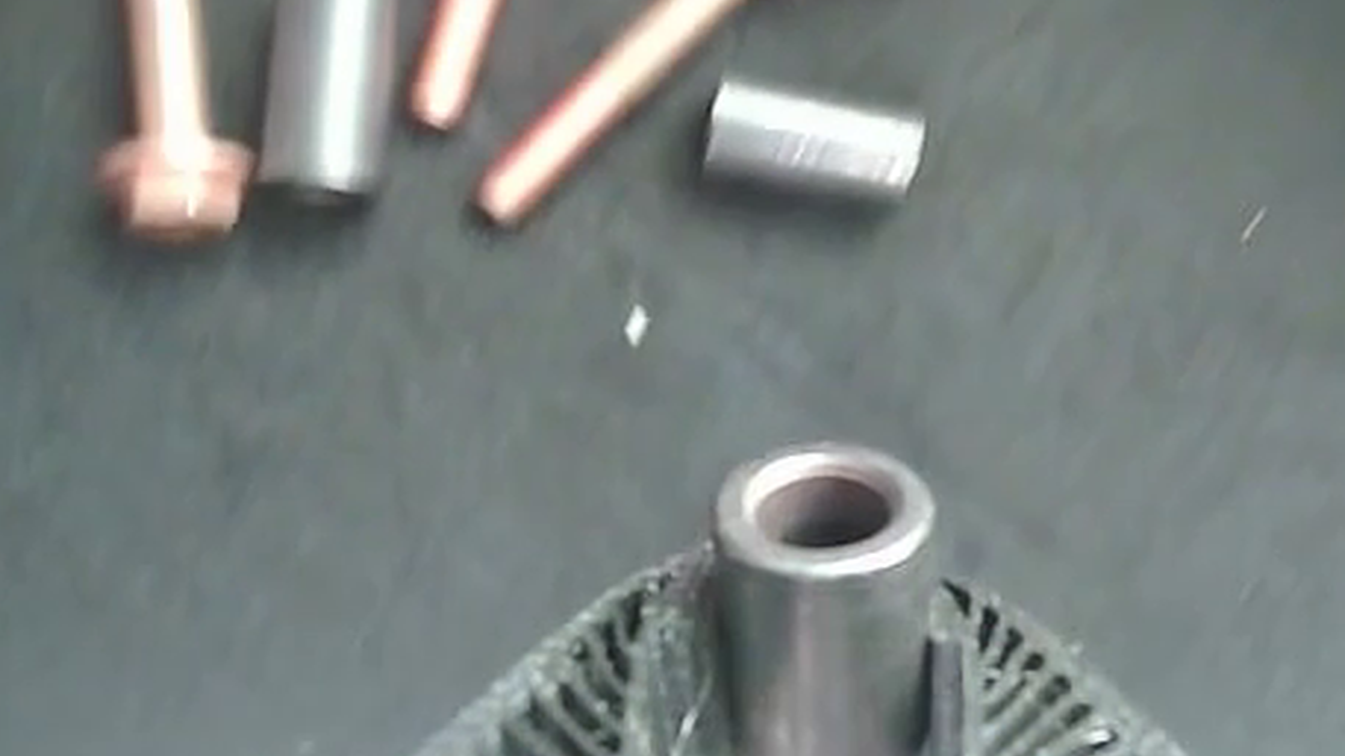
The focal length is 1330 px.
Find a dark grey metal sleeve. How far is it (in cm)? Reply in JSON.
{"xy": [822, 707], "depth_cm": 11.6}
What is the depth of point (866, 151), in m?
0.233
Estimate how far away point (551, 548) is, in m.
0.227
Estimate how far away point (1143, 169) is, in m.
0.265
